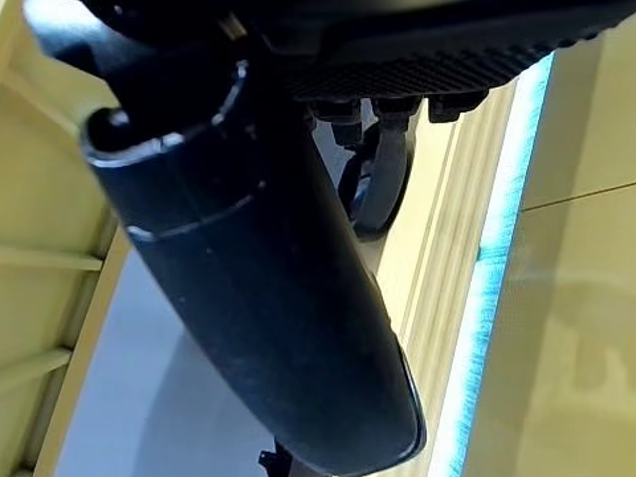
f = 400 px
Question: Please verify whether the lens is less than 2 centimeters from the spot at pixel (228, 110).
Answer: no

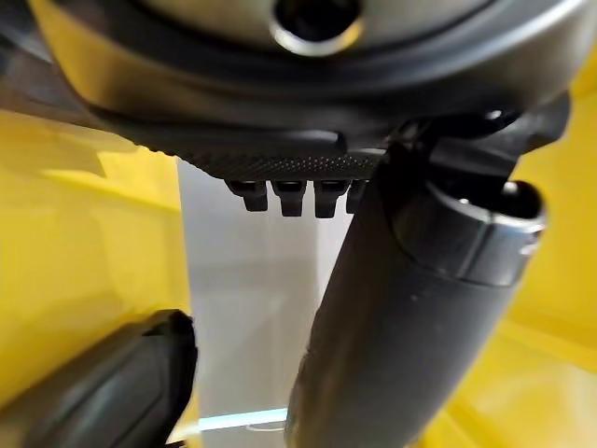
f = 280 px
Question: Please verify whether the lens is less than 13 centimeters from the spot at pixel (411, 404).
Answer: yes

